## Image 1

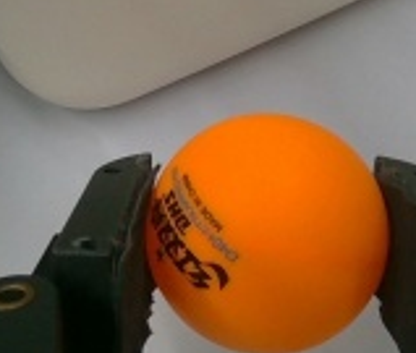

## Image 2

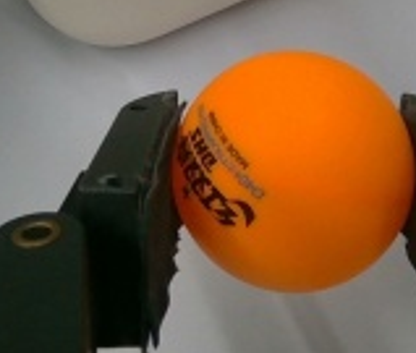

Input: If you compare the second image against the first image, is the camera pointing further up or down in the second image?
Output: Down.
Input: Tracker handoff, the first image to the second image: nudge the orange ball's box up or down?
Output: Up.
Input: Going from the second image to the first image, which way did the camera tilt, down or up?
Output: Up.
